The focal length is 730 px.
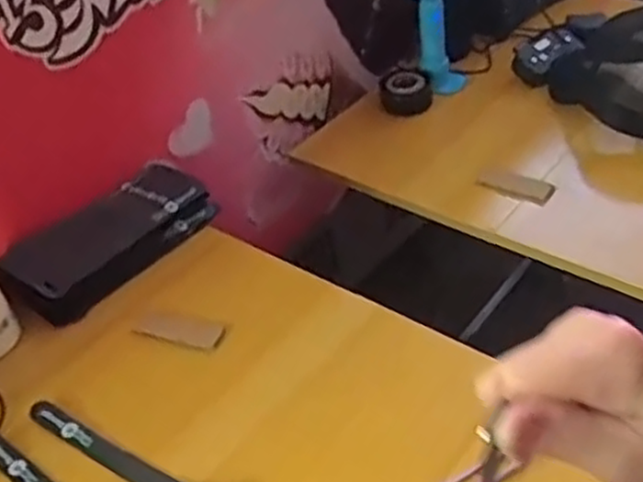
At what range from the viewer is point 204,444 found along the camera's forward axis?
58.7 centimetres

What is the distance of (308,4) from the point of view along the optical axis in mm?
940

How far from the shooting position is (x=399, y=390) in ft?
1.92

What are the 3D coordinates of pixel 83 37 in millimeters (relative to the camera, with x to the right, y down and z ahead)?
(-216, -184, 739)

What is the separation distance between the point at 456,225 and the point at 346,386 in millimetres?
300

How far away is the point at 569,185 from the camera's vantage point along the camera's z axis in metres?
0.86

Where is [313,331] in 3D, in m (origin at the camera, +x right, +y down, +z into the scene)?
(-0.006, 0.083, 0.658)

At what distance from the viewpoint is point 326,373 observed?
0.62m

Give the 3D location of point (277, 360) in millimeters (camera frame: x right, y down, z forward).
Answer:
(-37, 107, 647)

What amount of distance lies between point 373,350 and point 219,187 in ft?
1.23

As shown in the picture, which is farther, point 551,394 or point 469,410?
point 469,410

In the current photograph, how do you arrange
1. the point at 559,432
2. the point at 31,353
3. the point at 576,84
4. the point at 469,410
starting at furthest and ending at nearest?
the point at 576,84 → the point at 31,353 → the point at 469,410 → the point at 559,432

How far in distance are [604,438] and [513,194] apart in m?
0.60

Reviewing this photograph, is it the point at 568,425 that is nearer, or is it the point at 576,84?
the point at 568,425

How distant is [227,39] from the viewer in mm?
863

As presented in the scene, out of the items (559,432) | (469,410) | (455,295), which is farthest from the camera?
(455,295)

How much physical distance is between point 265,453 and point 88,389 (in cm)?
17.1

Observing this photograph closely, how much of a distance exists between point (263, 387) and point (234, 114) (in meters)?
0.40

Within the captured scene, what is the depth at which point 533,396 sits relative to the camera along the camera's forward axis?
26.7 cm

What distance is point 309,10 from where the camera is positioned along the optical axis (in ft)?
3.10

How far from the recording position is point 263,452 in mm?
572

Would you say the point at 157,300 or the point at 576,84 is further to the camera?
the point at 576,84

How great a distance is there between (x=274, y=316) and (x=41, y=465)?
228 millimetres
